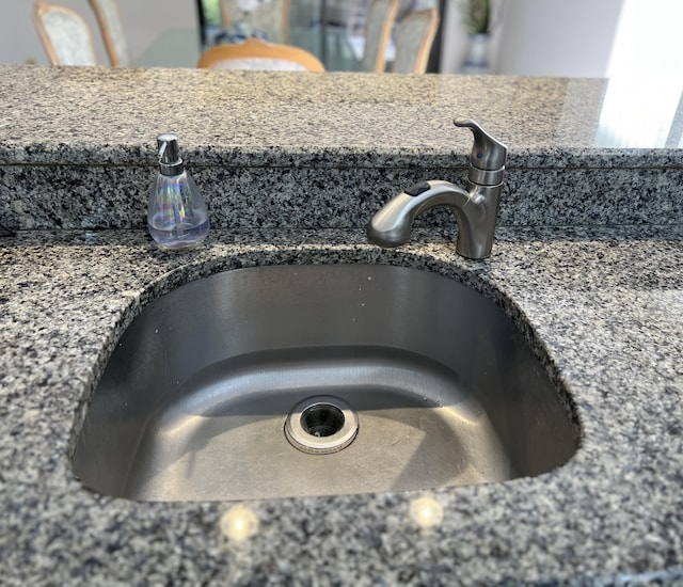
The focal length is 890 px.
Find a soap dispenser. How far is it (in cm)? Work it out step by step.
Location: (175, 201)
Opposite edges: (165, 133), (183, 248)
Size in pixels = sqrt((183 - 165)^2 + (248 - 133)^2) = 116 px
True size ≈ 16.7 cm
Depth = focal length * true size / size in pixels = 890 * 16.7 / 116 = 128.1 cm
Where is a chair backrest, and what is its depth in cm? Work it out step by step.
Location: (259, 57)
Opposite edges: (202, 54), (321, 63)
Size in pixels = sqrt((321 - 202)^2 + (63 - 54)^2) = 119 px
True size ≈ 39.9 cm
Depth = focal length * true size / size in pixels = 890 * 39.9 / 119 = 298.4 cm
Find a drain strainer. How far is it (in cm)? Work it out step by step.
Location: (321, 425)
Opposite edges: (285, 429), (358, 421)
Size in pixels = sqrt((358 - 285)^2 + (429 - 421)^2) = 73 px
True size ≈ 11.2 cm
Depth = focal length * true size / size in pixels = 890 * 11.2 / 73 = 136.5 cm
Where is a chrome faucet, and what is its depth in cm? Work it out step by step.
Location: (453, 197)
Opposite edges: (379, 244), (504, 169)
Size in pixels = sqrt((504 - 379)^2 + (244 - 169)^2) = 146 px
True size ≈ 20.4 cm
Depth = focal length * true size / size in pixels = 890 * 20.4 / 146 = 124.4 cm
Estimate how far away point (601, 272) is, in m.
1.304
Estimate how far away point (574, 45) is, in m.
4.095
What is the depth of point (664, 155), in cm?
136.3
